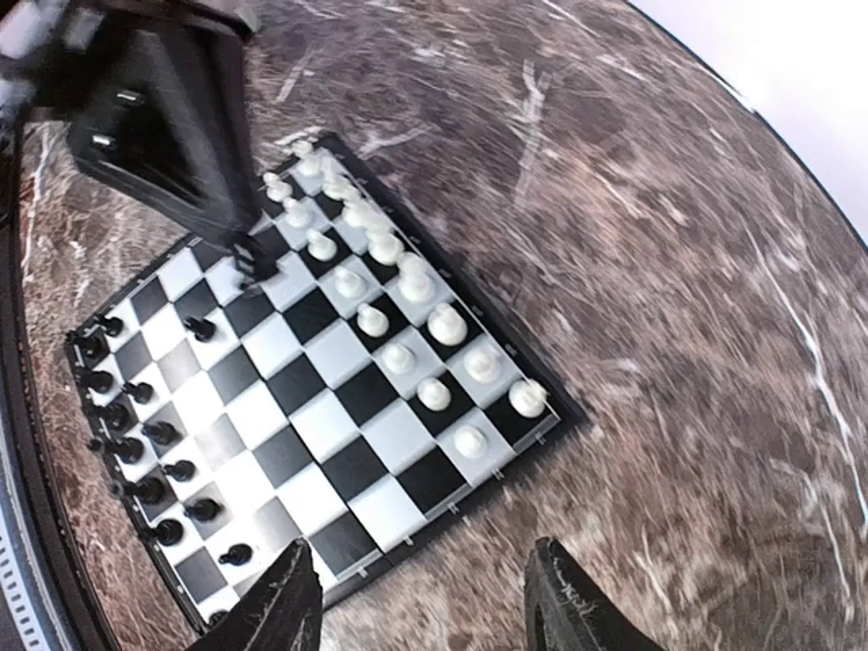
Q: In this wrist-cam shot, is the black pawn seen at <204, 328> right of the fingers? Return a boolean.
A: False
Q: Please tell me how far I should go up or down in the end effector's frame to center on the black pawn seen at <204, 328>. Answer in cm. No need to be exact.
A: It's 4 cm down.
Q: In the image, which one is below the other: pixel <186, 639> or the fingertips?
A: Pixel <186, 639> appears below the fingertips in the image.
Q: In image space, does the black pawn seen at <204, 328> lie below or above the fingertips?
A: The black pawn seen at <204, 328> appears above the fingertips in the camera image.
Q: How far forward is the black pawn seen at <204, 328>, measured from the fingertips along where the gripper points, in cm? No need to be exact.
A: About 20 cm, forward only.
